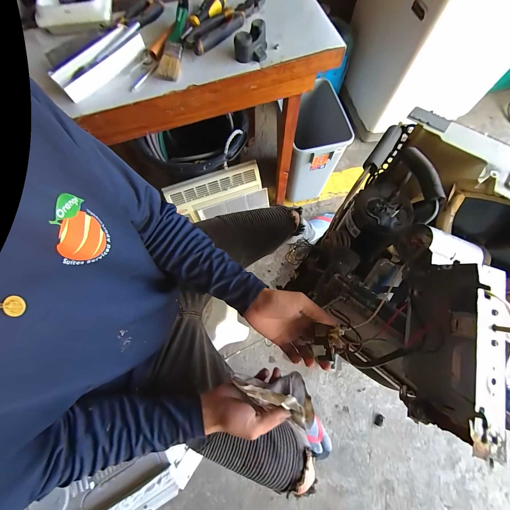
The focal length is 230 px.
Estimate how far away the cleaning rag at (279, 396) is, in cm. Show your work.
Endpoints: (232, 375), (314, 416)
Actual size ~ 15.7 cm
Size in pixels = sqrt((314 - 232)**2 + (416 - 375)**2) = 92 px
Distance from the camera = focal length * actual size / size in pixels = 230 * 15.7 / 92 = 39.2 cm
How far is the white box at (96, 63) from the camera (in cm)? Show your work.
Endpoints: (55, 82), (139, 23)
Actual size ~ 20.8 cm
Size in pixels = sqrt((139 - 55)**2 + (82 - 23)**2) = 103 px
Distance from the camera = focal length * actual size / size in pixels = 230 * 20.8 / 103 = 46.4 cm
